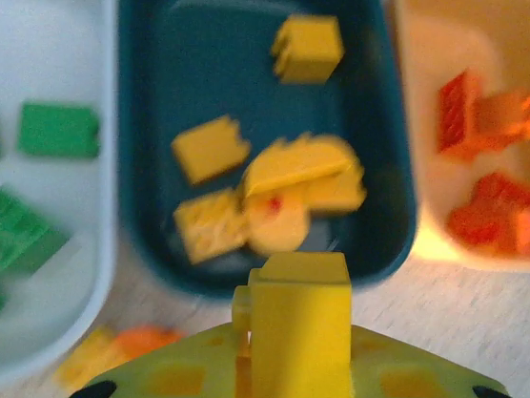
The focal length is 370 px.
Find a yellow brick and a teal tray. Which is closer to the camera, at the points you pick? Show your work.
Yellow brick: pixel (299, 313), depth ≈ 6.9 cm
Teal tray: pixel (222, 74), depth ≈ 27.2 cm
Depths: 6.9 < 27.2
Answer: yellow brick
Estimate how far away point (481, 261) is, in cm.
22.3
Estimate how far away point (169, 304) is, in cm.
23.1
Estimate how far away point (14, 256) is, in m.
0.178
